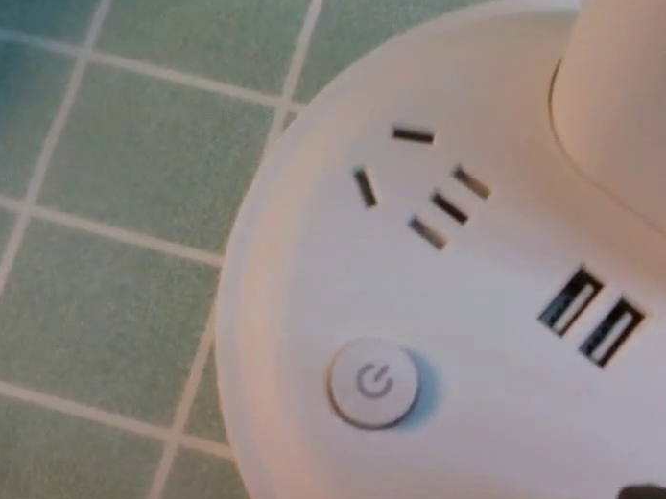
Planning a pinch grasp on the round power button @ [371, 377]: how wide is it (millimetres)? Leave out the unit.
Answer:
15
what is distance of the round power button @ [371, 377] to the camera
(Unit: millimetres) Leave out the unit.
Answer:
148
